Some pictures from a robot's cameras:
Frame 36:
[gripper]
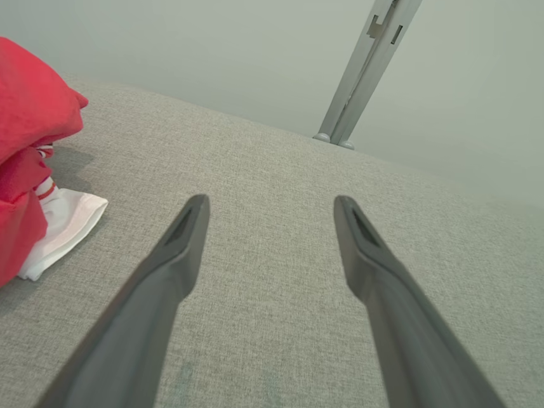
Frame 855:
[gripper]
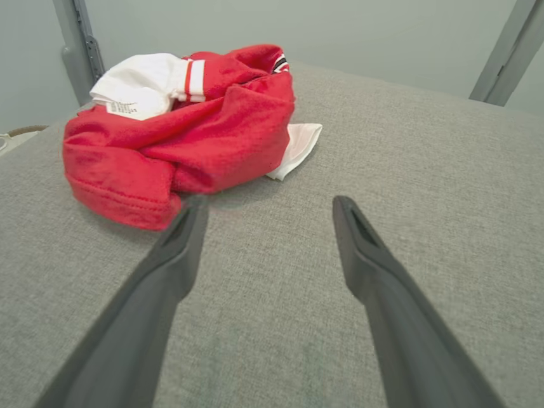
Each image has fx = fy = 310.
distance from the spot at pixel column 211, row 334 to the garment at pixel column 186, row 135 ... 5 inches
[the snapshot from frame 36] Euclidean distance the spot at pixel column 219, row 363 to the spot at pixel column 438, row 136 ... 28 inches
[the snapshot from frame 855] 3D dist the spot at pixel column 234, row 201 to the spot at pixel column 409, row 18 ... 23 inches
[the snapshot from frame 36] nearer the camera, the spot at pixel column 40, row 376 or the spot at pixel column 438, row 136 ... the spot at pixel column 40, row 376
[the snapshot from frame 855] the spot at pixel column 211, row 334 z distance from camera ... 6 inches
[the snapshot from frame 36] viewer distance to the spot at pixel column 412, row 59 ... 24 inches
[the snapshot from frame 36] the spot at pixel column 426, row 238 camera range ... 12 inches
